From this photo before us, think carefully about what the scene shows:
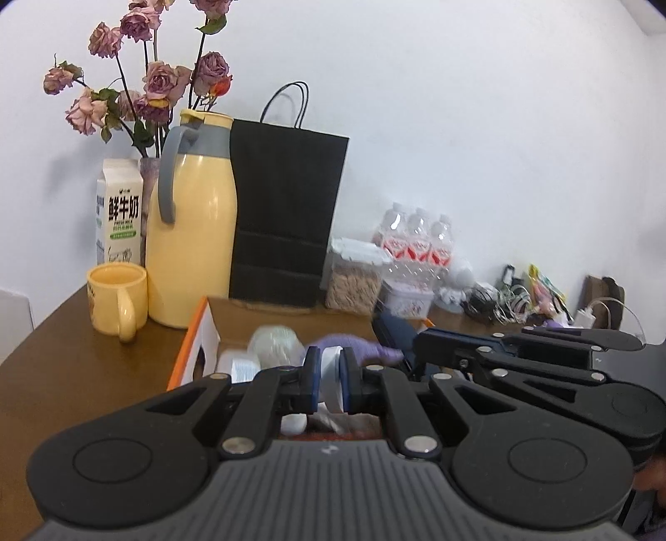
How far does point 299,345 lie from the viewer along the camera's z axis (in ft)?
1.15

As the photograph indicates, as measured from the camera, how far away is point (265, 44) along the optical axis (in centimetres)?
51.6

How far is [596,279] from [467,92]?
36.87 inches

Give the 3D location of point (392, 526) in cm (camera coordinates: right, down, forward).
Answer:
(1.0, 3.9, 3.7)

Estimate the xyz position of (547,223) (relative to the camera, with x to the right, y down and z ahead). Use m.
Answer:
(0.688, -0.173, 0.805)

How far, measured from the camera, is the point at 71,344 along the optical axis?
30.3 cm

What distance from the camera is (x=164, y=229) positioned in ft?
1.23

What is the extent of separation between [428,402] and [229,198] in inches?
16.09

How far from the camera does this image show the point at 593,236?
34.62 inches

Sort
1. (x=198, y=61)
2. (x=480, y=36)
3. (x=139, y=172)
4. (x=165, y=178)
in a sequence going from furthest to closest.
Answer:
(x=480, y=36), (x=139, y=172), (x=198, y=61), (x=165, y=178)

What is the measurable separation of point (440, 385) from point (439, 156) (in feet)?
2.33

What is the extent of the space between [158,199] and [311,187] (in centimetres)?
27.7

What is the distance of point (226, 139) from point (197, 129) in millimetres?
52

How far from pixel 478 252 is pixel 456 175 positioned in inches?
8.75

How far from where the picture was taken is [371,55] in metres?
0.56

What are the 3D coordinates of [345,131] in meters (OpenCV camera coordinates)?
(0.032, -0.317, 0.619)

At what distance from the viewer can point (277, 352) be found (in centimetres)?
32.7

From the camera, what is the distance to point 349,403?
0.306 feet

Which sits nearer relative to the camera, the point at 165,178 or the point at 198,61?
the point at 165,178

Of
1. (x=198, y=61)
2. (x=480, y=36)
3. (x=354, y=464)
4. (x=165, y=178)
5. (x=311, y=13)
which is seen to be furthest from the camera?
(x=480, y=36)

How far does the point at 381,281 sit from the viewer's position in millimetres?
603

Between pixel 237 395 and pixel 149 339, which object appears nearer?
pixel 237 395
